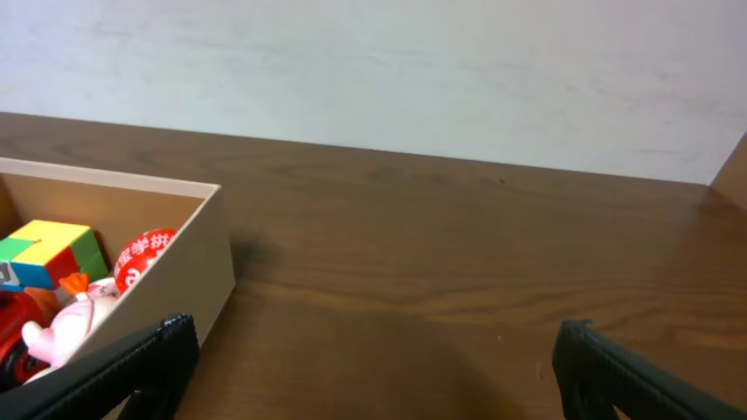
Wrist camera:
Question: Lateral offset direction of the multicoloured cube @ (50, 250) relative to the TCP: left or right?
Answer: Compared with the jaws, the multicoloured cube @ (50, 250) is off to the left.

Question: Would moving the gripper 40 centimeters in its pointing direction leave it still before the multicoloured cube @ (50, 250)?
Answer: No

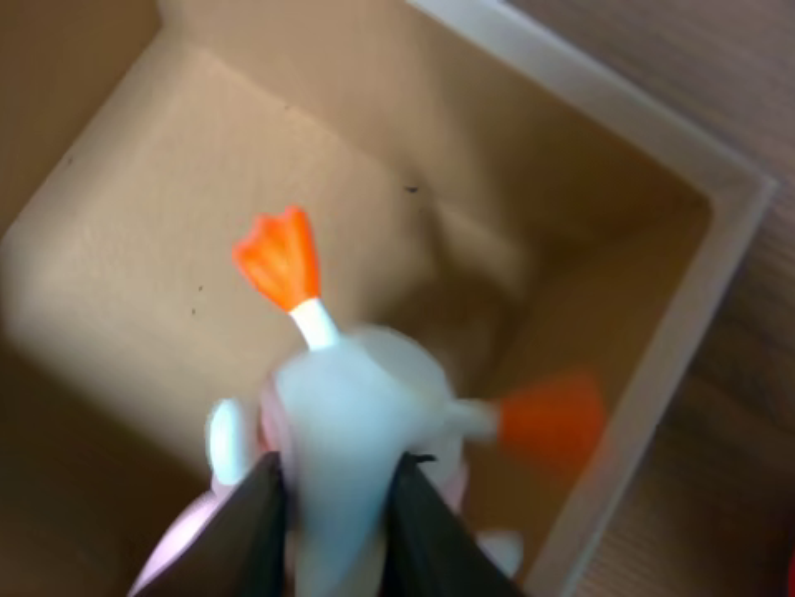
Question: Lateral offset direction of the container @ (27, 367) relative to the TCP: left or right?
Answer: Compared with the jaws, the container is off to the left.

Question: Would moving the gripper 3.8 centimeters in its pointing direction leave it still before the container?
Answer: Yes

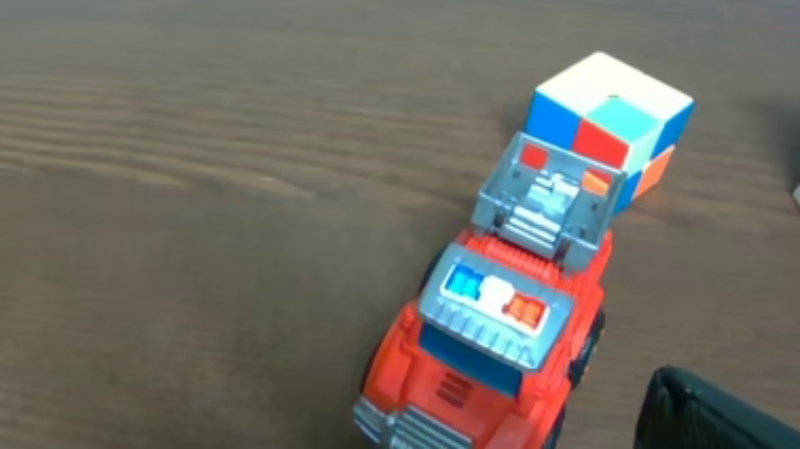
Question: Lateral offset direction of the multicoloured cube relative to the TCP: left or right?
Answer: Compared with the jaws, the multicoloured cube is off to the right.

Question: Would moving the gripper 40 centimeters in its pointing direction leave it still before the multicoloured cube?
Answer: No

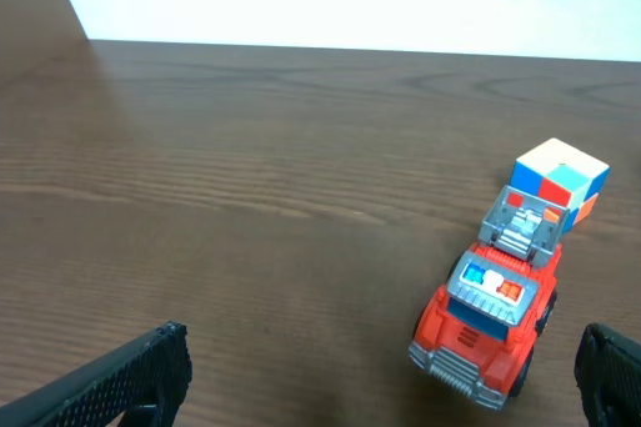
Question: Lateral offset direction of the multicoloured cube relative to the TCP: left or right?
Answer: Compared with the jaws, the multicoloured cube is off to the right.

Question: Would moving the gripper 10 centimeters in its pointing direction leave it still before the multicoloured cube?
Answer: Yes

